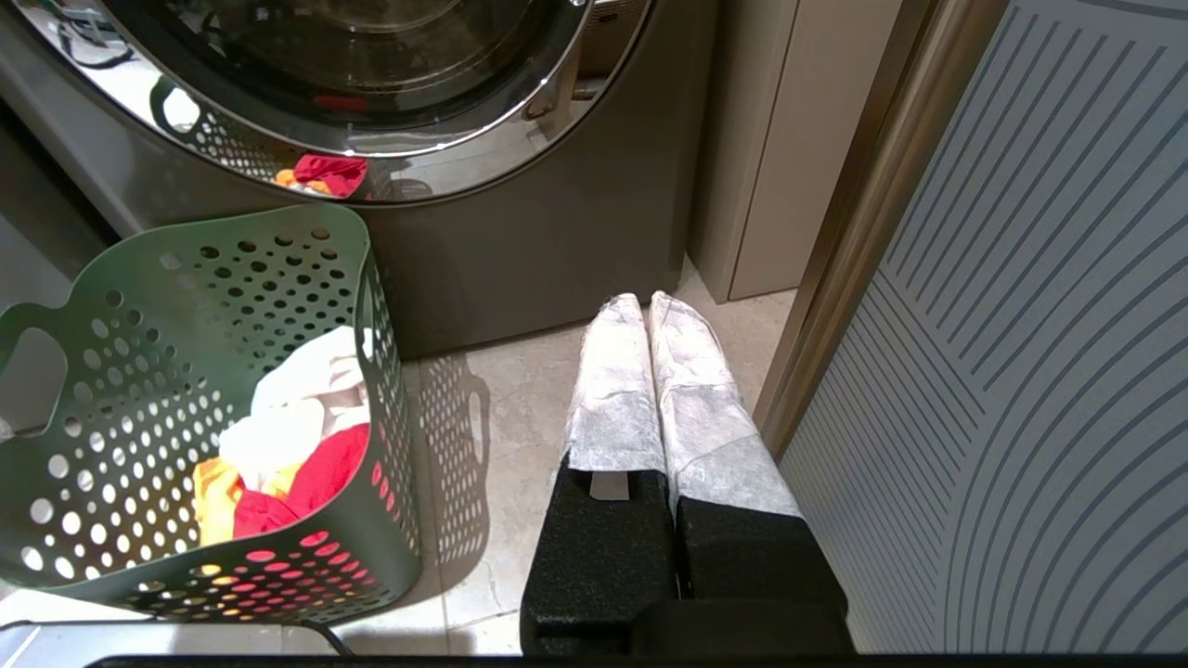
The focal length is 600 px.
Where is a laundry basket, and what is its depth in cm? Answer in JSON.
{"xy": [208, 295], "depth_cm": 66.8}
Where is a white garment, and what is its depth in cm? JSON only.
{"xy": [311, 395], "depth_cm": 71.9}
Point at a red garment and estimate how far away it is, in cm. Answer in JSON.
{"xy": [340, 173], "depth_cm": 60.1}
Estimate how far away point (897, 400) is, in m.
0.420
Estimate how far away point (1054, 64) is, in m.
0.256
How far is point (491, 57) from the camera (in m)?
0.592
